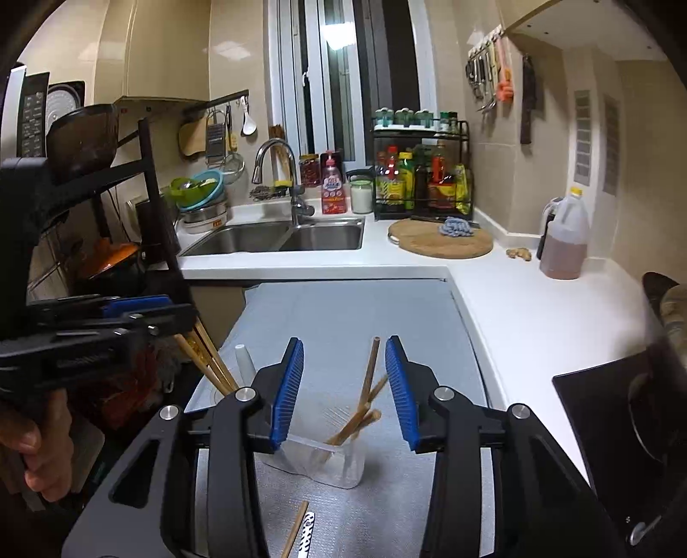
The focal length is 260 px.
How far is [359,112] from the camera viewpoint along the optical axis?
1045mm

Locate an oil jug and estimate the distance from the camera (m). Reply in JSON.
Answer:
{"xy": [565, 241], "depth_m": 0.489}

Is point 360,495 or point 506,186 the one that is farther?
point 506,186

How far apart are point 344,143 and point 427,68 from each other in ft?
1.863

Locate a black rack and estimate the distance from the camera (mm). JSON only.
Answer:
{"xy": [149, 159], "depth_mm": 541}

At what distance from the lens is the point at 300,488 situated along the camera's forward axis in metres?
0.257

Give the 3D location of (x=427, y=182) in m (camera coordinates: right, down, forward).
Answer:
(0.346, -0.407, 0.993)

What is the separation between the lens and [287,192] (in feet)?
3.401

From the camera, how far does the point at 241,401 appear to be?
7.4 centimetres

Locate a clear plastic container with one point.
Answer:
(326, 462)

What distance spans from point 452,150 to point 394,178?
0.286 meters

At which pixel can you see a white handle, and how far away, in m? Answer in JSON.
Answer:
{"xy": [245, 365], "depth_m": 0.239}

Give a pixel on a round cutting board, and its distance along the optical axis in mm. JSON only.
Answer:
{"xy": [442, 243], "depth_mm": 732}

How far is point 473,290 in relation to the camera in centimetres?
53.4

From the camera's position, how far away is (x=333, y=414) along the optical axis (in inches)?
14.23

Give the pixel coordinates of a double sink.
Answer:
(279,236)

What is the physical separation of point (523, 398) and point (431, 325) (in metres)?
0.256

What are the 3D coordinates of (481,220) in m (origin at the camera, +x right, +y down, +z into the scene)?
(0.514, -0.226, 0.868)

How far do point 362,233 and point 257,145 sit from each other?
0.678 m

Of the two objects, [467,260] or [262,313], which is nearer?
[262,313]

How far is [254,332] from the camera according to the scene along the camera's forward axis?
0.542 m

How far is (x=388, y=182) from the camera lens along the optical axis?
95.8 cm

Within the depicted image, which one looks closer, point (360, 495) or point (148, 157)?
point (360, 495)
